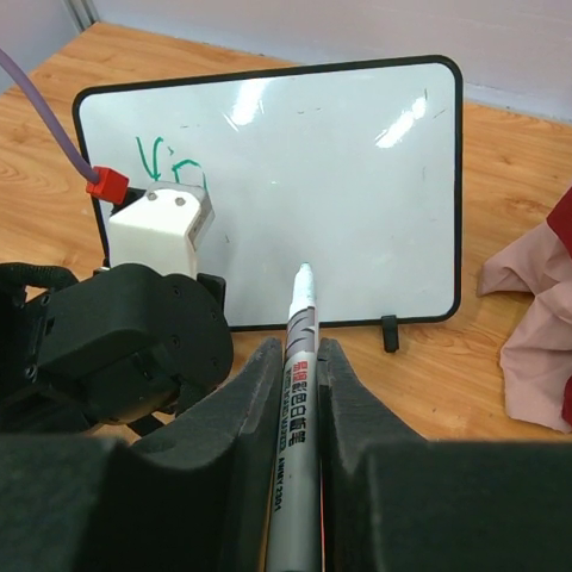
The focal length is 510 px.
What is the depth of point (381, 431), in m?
0.082
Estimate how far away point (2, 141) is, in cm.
67.8
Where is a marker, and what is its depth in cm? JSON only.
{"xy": [294, 530], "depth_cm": 8.5}
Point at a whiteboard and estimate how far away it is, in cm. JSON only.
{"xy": [318, 145], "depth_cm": 38.6}
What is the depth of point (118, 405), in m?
0.231
